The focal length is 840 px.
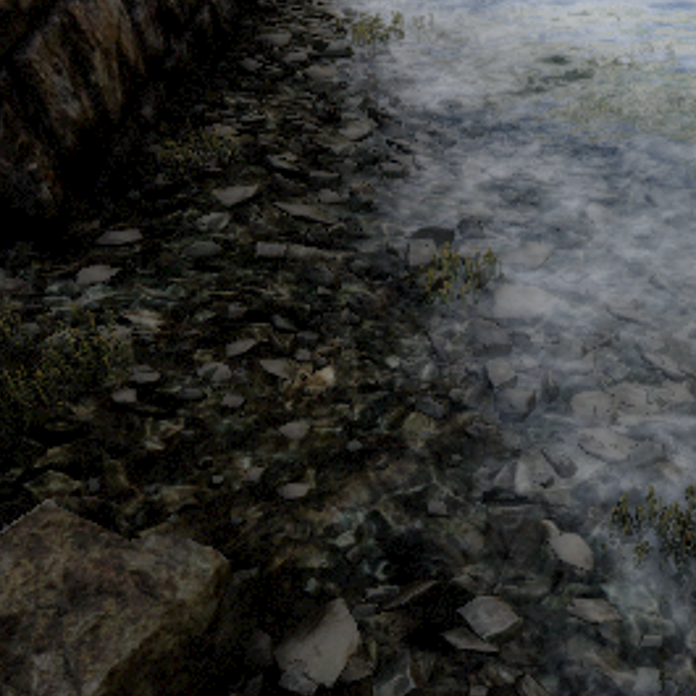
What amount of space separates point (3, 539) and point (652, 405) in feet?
6.50

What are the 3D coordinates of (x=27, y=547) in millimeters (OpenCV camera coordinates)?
(-609, 396, 1806)

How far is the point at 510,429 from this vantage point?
8.92 feet

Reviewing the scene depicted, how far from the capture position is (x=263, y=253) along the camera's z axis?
3648mm

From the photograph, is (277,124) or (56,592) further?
(277,124)

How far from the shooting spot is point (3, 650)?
65.9 inches

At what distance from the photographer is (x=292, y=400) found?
2.86 m

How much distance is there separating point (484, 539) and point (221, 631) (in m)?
0.75

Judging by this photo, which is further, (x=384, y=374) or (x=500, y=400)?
(x=384, y=374)

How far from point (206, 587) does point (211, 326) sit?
1.47 meters

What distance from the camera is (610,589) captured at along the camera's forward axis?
7.02 feet

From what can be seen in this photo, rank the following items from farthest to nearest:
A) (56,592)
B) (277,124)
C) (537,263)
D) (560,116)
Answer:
1. (560,116)
2. (277,124)
3. (537,263)
4. (56,592)

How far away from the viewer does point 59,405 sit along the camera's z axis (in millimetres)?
2733

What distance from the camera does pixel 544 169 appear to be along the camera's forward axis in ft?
15.3

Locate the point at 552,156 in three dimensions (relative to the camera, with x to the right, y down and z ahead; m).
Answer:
(1.22, -1.13, 4.82)

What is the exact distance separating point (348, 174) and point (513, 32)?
150 inches

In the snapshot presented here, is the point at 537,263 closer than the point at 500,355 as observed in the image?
No

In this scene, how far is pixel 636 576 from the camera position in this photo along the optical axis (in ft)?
7.12

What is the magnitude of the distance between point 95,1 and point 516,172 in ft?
7.35

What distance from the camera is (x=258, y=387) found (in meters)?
2.92

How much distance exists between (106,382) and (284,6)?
5689 mm

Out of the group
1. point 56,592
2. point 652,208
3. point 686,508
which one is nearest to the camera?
point 56,592

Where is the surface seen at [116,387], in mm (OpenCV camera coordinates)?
(-703, 129, 2870)
